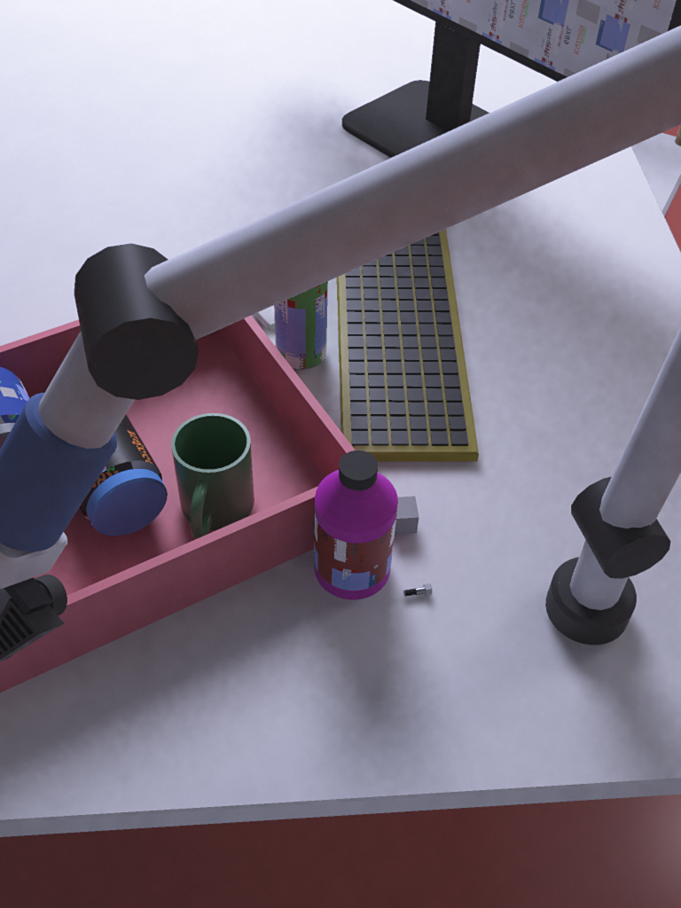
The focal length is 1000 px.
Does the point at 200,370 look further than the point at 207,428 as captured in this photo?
Yes

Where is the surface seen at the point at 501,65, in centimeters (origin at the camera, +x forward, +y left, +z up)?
(145.0, -23.4, 56.5)

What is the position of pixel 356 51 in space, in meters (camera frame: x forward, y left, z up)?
(1.465, -0.023, 0.590)

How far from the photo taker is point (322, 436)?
90.0 centimetres

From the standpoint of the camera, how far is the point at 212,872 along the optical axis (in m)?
1.448

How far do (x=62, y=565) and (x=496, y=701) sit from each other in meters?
0.385

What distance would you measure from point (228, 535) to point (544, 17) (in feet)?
2.285

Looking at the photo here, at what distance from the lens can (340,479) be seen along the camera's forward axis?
0.773 meters

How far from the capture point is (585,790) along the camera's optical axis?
758 millimetres

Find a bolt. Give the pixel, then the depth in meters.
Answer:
[419, 590], 0.852 meters

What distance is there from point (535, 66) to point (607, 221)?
20.2 cm

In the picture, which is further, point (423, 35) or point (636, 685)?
point (423, 35)

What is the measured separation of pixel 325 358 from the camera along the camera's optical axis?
1044 mm

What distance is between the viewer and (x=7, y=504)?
1.750 ft

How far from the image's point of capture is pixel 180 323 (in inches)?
18.86

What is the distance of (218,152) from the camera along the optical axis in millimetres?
1287

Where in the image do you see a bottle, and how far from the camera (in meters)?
(355, 528), 0.778 meters

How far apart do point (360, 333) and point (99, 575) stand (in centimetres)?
37.4
